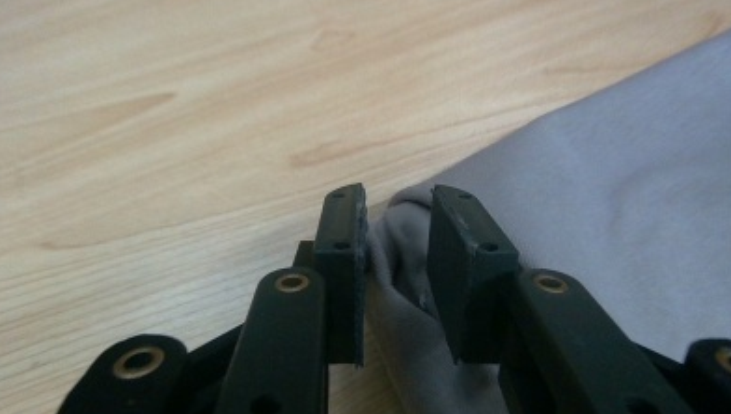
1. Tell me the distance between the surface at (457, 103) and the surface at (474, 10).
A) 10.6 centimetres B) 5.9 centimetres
B
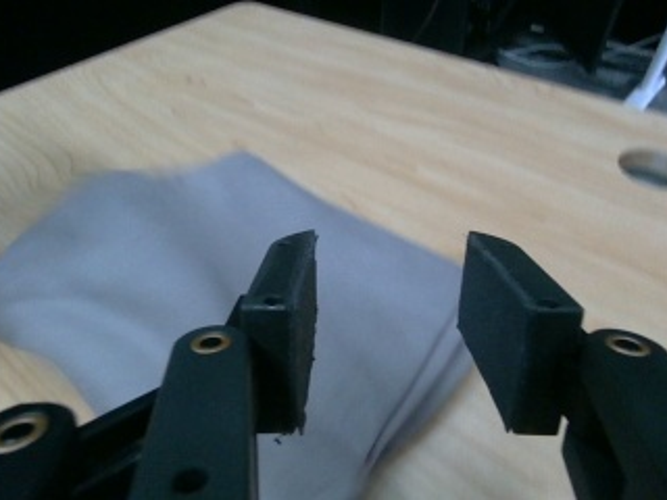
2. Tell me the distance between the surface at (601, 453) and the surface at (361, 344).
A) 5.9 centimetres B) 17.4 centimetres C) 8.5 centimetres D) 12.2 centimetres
B
